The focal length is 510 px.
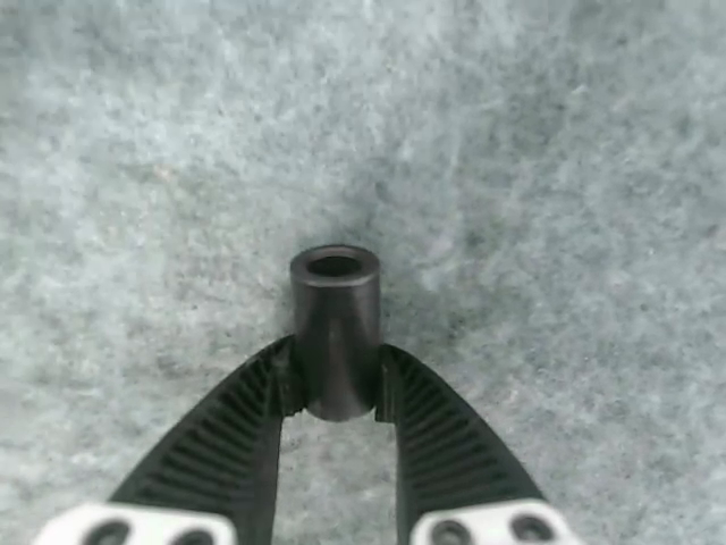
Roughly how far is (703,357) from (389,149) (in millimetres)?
93

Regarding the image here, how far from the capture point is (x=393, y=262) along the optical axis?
0.12 metres

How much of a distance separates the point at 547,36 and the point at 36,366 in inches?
5.48

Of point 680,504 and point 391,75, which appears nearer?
point 391,75

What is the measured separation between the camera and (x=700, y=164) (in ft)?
0.38

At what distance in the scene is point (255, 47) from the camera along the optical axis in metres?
0.11

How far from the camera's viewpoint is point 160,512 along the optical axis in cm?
7.5

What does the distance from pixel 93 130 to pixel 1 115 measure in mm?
20

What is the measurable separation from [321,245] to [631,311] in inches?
2.98

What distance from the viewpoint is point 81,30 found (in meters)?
0.11

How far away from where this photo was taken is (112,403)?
127mm

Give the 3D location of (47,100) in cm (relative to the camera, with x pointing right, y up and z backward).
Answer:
(-7.0, 3.7, -10.9)

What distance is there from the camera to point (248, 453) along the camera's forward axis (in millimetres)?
90

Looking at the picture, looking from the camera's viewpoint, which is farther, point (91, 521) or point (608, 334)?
point (608, 334)

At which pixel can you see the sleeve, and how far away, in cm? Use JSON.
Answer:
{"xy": [335, 325], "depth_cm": 10.4}

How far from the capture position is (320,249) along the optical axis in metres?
0.11

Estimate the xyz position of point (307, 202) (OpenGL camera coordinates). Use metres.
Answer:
(-0.015, 0.016, -0.115)
